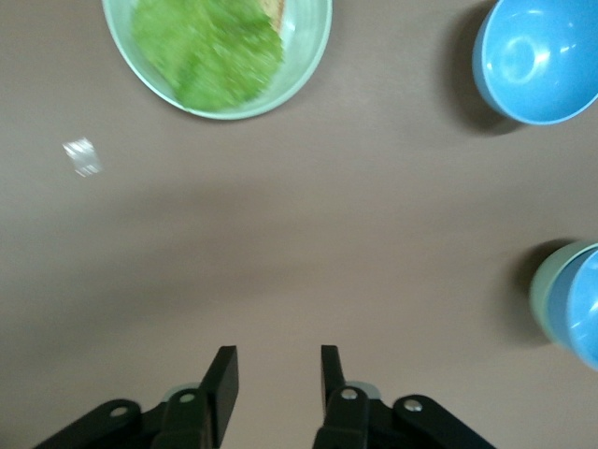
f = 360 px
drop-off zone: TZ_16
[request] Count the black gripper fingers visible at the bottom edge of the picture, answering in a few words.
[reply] Two gripper fingers
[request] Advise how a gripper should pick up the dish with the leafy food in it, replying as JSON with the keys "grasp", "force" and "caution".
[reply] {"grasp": "pinch the rim at a clear spot away from the food", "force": "gentle but firm", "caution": "keep it level so the contents don't spill"}
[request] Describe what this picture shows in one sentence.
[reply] A robot gripper points over a plain greyish-beige surface holding a pale green bowl of leafy green food, some blue and green dishes at the right, and a small shiny scrap at the left.
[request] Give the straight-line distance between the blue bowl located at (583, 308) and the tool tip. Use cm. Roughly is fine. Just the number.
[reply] 45
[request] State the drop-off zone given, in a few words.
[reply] TZ_16
